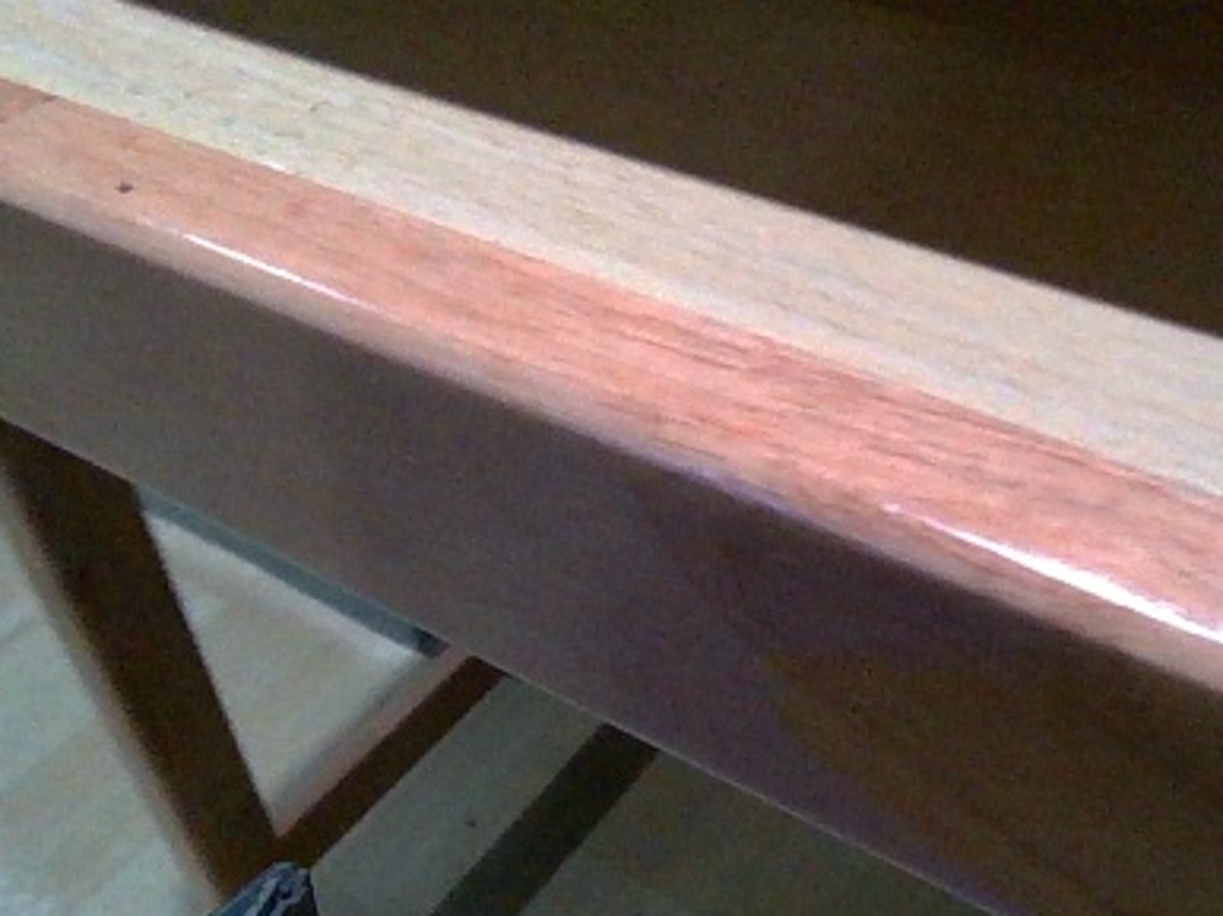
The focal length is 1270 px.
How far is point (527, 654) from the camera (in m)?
0.15
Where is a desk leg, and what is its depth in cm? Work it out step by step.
Position in the image: (77, 530)
Edges: (74, 655), (175, 602)
Size in the image = √((175 − 74)² + (655 − 602)²) = 114 px
Real size ≈ 5.3 cm
Depth = focal length × real size ÷ size in the image = 1270 × 5.3 ÷ 114 = 59.0 cm
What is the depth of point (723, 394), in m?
0.12
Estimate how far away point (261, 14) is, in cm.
22.1
